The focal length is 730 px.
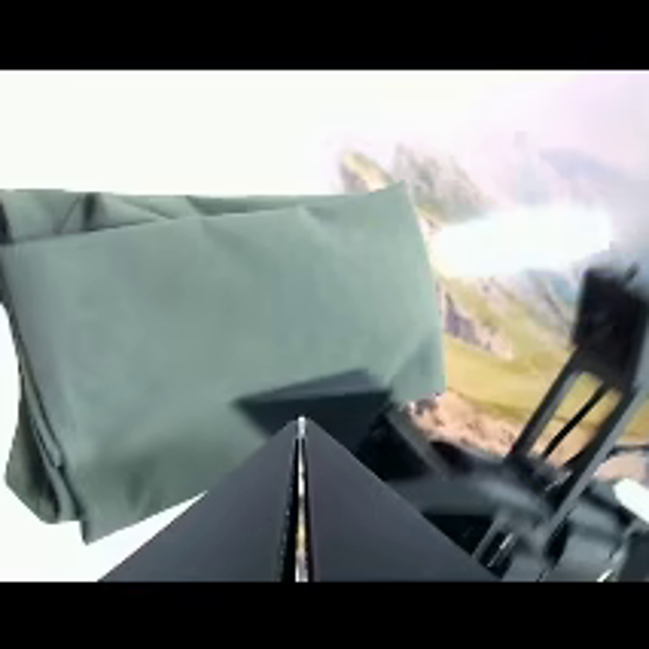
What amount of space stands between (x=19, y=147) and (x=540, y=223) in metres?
0.50

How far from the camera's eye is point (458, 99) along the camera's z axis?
2.330ft

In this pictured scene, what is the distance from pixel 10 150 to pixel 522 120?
507mm

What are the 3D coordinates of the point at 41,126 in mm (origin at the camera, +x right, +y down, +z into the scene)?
(-188, -132, 483)

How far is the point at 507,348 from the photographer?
2.300ft

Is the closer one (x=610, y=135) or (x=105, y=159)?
(x=105, y=159)

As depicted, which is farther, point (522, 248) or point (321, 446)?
point (522, 248)

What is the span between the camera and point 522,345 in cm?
71.4

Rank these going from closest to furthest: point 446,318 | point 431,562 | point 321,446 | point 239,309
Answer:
point 431,562 < point 321,446 < point 239,309 < point 446,318

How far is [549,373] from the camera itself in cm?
72.9

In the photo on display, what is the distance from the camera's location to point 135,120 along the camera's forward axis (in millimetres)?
521

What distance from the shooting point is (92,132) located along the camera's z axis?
502mm

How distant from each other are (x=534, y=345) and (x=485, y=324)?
0.07 metres

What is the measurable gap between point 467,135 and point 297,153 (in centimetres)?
20.2

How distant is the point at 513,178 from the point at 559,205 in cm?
6.9

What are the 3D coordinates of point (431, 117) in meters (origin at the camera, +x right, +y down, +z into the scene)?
(0.098, -0.192, 0.686)

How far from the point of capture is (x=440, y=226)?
2.208ft

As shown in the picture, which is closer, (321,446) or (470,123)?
(321,446)

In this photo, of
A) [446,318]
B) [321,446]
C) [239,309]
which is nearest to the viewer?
[321,446]

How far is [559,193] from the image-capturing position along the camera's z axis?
0.78 meters

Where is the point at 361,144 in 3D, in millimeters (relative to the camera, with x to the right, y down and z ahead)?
(31, -155, 634)

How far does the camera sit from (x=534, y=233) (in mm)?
745

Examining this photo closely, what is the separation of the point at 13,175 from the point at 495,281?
43.7 centimetres
